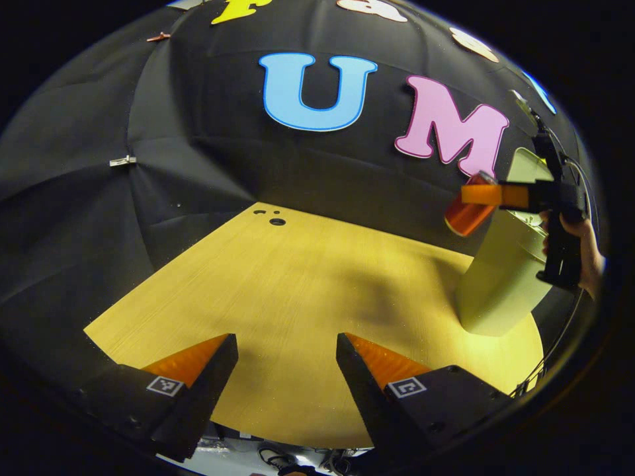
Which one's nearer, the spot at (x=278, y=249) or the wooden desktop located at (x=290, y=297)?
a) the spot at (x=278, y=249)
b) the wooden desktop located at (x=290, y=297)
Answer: b) the wooden desktop located at (x=290, y=297)
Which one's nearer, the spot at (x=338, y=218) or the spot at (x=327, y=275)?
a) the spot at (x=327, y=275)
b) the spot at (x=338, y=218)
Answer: a) the spot at (x=327, y=275)
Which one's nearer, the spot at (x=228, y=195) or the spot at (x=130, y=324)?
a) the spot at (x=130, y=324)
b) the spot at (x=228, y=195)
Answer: a) the spot at (x=130, y=324)
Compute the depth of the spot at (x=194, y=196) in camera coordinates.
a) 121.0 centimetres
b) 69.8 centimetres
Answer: b) 69.8 centimetres
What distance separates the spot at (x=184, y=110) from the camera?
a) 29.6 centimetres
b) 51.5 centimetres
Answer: b) 51.5 centimetres
